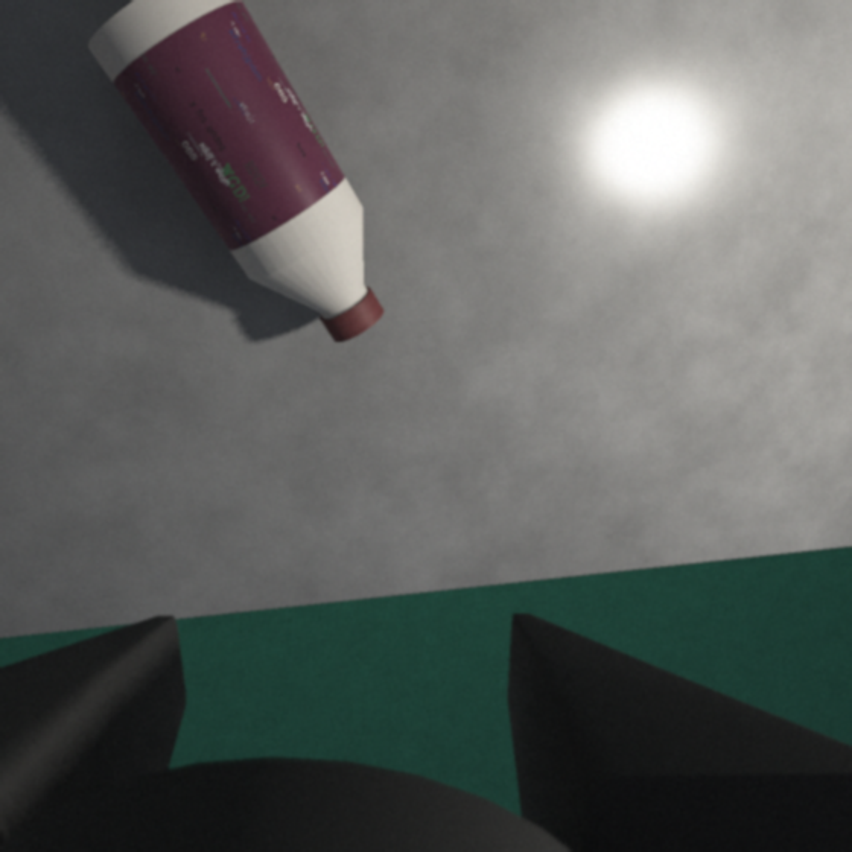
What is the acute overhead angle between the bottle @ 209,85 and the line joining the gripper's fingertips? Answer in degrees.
60 deg

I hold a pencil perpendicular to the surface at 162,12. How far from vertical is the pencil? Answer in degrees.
3 deg

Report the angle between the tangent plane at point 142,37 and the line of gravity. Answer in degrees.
72 deg

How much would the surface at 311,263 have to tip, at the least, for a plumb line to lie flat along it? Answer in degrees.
59 deg

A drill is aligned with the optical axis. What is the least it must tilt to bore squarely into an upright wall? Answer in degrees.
64 deg

